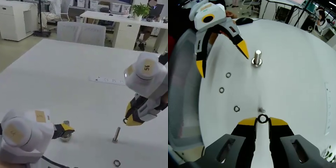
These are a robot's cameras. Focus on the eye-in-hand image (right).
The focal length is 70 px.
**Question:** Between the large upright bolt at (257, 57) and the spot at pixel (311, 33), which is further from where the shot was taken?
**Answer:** Of the spot at pixel (311, 33) and the large upright bolt at (257, 57), the one sitting further away is the spot at pixel (311, 33).

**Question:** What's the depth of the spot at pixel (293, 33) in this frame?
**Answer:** From where the picture was taken, the spot at pixel (293, 33) is about 13.0 inches away.

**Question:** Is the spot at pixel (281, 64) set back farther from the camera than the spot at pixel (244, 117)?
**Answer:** Yep

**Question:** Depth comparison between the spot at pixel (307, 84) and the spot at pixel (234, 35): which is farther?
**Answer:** Between the spot at pixel (307, 84) and the spot at pixel (234, 35), the greater distance from the camera belongs to the spot at pixel (307, 84).

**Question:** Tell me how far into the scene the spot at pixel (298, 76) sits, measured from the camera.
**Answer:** As far as I can tell, the spot at pixel (298, 76) is 9.8 inches from the camera.

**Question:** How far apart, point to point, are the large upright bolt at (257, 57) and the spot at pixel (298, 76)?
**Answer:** The actual distance between the large upright bolt at (257, 57) and the spot at pixel (298, 76) is close to 6.9 inches.

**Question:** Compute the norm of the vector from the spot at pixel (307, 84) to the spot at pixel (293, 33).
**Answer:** Going straight from the spot at pixel (307, 84) to the spot at pixel (293, 33) covers 12.9 inches.

